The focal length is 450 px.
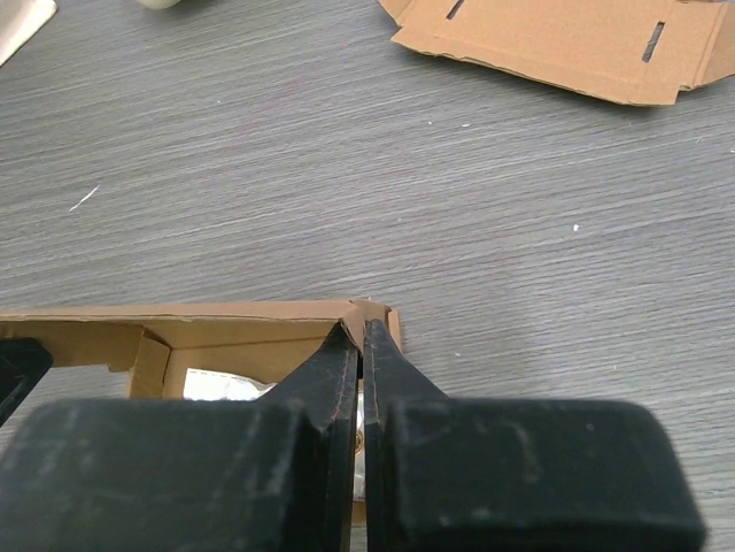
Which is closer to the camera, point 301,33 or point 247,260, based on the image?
point 247,260

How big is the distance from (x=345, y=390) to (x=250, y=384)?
0.488 feet

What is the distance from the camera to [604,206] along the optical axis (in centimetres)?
23.4

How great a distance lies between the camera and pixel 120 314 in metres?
0.13

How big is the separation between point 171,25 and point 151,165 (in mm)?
144

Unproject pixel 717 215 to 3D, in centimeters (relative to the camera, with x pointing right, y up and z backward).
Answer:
(17.3, 3.0, -22.1)

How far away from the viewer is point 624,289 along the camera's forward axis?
0.21 meters

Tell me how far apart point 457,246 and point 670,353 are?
0.356 feet

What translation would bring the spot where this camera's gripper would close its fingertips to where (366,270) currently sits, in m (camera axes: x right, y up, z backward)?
(0.002, 0.021, -0.093)

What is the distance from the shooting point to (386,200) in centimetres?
25.9

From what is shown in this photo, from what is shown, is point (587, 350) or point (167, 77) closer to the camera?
point (587, 350)

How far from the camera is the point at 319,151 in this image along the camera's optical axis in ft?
0.93

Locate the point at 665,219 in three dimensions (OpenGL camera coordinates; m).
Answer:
(0.150, 0.029, -0.225)

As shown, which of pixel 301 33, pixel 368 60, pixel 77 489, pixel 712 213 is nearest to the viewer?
pixel 77 489

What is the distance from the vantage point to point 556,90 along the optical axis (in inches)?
10.64

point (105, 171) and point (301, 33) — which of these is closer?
point (105, 171)

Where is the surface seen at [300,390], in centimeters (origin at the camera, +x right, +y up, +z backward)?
(-1.3, -2.2, -8.7)

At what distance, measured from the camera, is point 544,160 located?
25.1 cm

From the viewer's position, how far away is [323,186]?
0.888 ft

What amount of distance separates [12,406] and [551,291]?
0.22m

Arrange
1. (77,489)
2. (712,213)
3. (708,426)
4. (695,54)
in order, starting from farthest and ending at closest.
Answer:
(695,54), (712,213), (708,426), (77,489)

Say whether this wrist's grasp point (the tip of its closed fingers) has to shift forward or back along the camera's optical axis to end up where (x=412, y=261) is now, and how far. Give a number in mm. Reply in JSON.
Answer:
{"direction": "forward", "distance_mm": 91}

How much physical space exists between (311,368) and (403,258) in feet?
0.49

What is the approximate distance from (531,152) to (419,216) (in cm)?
7.4

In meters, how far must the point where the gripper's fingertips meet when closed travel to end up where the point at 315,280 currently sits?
0.10

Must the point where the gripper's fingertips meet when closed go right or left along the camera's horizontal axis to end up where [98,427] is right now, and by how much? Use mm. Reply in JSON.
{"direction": "left", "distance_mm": 18}

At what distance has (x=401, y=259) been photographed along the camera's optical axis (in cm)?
24.2
